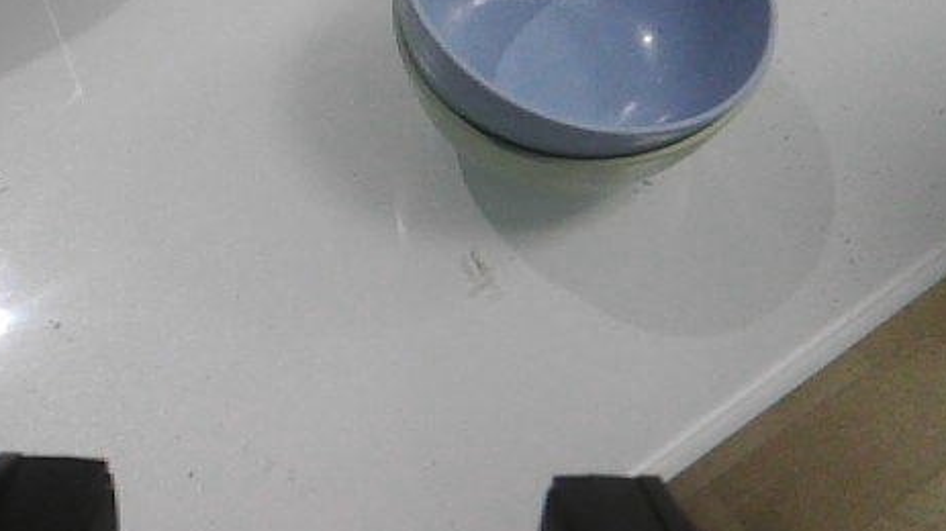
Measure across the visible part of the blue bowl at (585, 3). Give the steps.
Real size ≈ 13.2 cm
Edge pixels: (397, 8), (773, 8)
Size in the image = 773 - 397 = 376 px
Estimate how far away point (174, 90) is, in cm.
42.2
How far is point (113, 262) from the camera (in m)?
0.39
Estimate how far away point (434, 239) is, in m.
0.39
